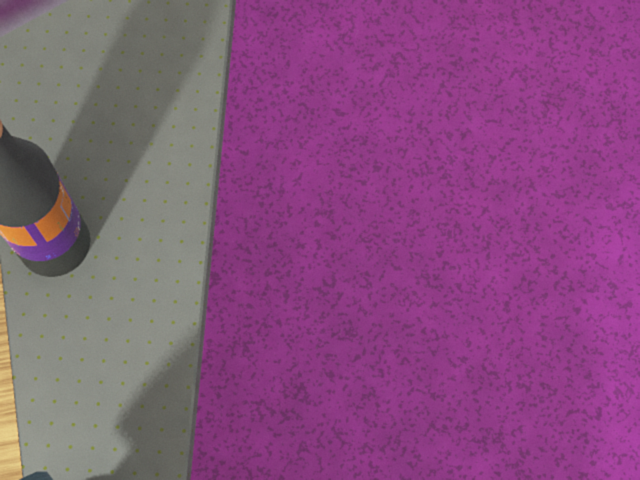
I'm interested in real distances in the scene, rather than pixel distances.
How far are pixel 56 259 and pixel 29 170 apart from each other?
129mm

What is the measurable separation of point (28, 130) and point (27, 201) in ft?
0.646

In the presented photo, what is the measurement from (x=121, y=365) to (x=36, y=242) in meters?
0.123

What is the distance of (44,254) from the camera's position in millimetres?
875

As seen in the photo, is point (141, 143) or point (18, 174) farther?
point (141, 143)

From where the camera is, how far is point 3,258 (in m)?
0.931

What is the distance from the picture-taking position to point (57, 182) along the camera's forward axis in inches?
32.34

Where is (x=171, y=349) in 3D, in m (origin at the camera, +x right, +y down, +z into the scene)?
(-0.119, 0.087, 0.904)

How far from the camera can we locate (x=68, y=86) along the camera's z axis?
3.232 ft

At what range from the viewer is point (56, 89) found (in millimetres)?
984

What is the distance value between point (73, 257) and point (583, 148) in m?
1.136

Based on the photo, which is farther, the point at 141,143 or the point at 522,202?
the point at 522,202

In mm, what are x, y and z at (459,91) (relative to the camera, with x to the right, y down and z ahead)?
(232, -247, 1878)

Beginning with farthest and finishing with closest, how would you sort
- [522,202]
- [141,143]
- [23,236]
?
[522,202] → [141,143] → [23,236]

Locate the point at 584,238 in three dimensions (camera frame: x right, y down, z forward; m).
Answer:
(0.418, -0.002, 1.788)

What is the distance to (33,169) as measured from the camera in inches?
30.89

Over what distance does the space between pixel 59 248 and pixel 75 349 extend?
0.085 meters

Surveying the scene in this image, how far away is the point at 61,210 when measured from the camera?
841 mm

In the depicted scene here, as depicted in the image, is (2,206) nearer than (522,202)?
Yes

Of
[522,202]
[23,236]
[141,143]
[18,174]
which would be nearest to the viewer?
[18,174]

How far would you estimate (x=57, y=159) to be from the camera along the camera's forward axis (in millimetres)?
961

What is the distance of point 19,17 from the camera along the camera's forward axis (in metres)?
0.224
